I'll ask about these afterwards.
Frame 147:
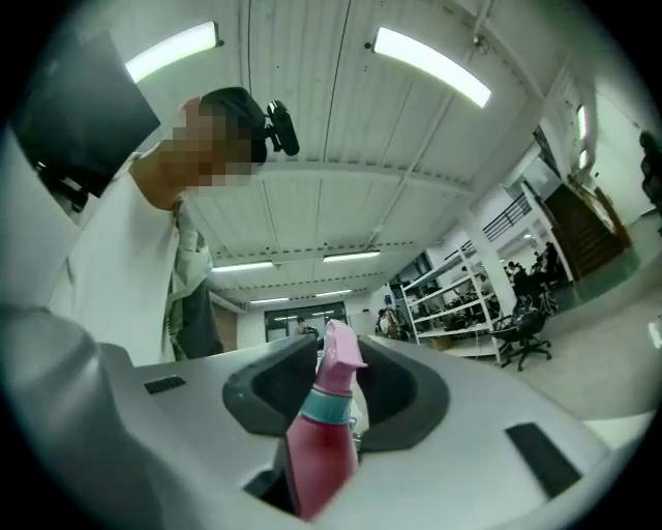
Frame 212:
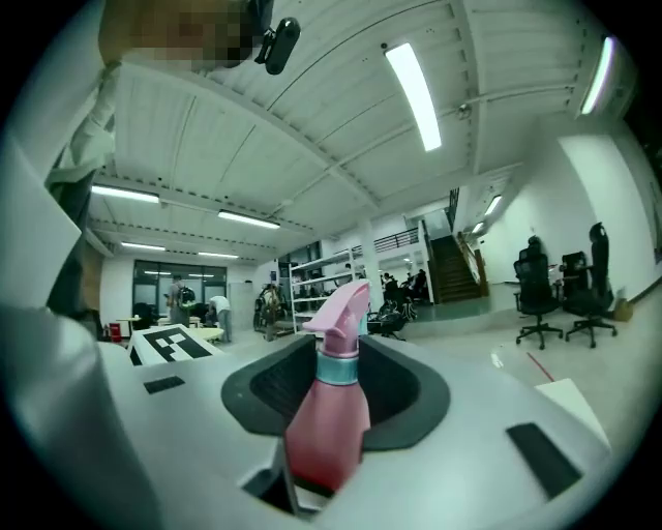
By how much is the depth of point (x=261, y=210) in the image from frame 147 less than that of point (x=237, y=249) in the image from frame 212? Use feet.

6.3 feet

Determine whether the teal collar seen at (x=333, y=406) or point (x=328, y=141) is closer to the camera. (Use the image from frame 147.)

The teal collar seen at (x=333, y=406)

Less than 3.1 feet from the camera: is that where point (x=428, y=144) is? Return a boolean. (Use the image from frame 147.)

False

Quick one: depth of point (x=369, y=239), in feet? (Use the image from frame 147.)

Roughly 10.8 feet

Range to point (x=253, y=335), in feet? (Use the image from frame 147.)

Roughly 14.3 feet

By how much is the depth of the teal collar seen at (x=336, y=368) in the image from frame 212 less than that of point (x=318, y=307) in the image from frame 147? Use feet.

15.9 feet

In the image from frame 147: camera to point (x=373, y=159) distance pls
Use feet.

Roughly 5.6 feet

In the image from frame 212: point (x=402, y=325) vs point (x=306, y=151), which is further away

Point (x=402, y=325)

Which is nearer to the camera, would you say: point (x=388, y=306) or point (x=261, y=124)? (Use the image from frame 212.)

Point (x=261, y=124)

